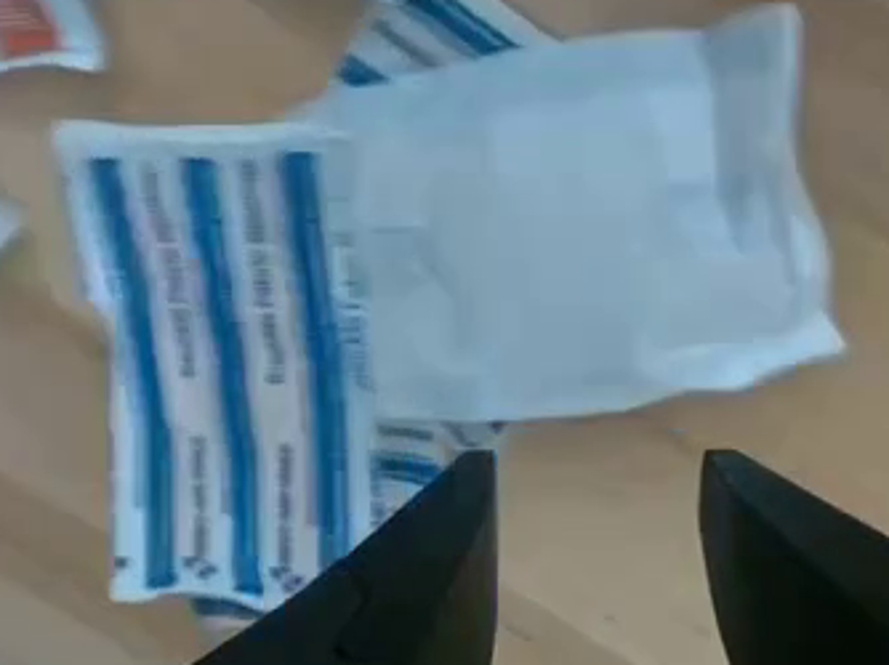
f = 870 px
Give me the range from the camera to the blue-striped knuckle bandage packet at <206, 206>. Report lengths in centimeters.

approx. 14.8 cm

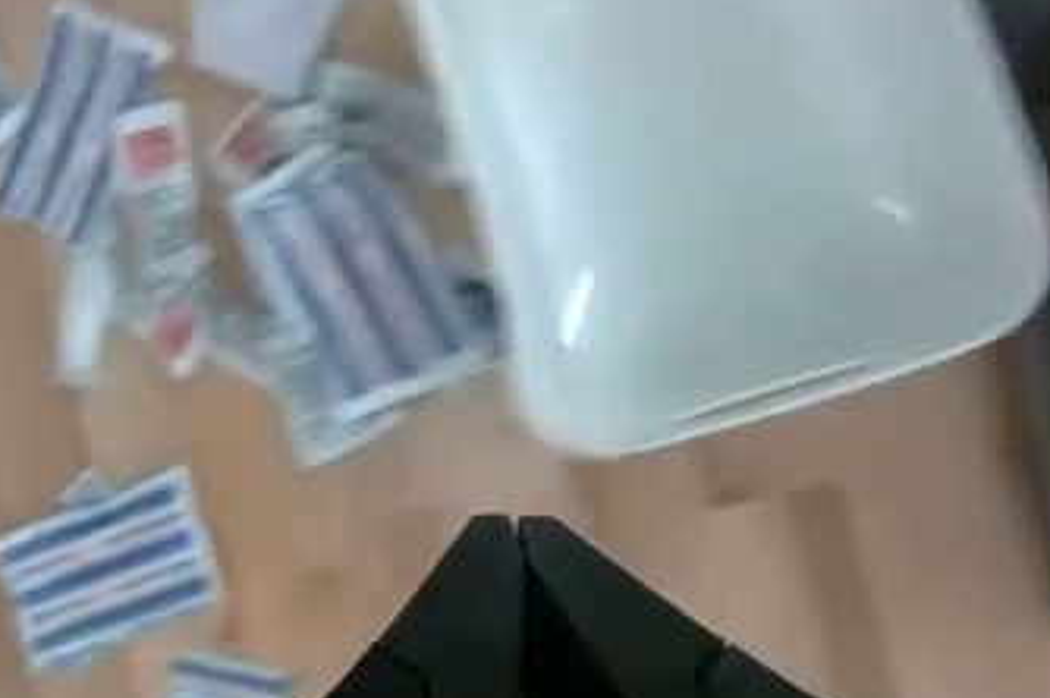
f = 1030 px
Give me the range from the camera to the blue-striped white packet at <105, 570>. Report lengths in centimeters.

approx. 39.0 cm

